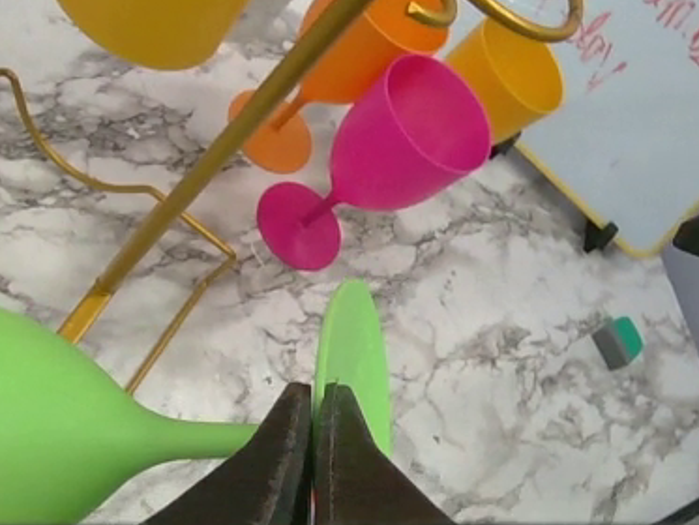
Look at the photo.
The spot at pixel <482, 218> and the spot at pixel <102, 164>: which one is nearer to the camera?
The spot at pixel <102, 164>.
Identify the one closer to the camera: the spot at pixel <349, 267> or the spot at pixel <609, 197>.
The spot at pixel <349, 267>.
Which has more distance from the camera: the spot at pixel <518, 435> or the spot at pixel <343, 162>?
The spot at pixel <518, 435>.
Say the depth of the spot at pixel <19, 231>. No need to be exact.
Around 444 millimeters.
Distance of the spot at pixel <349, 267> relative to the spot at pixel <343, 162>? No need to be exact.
Around 136 millimeters.
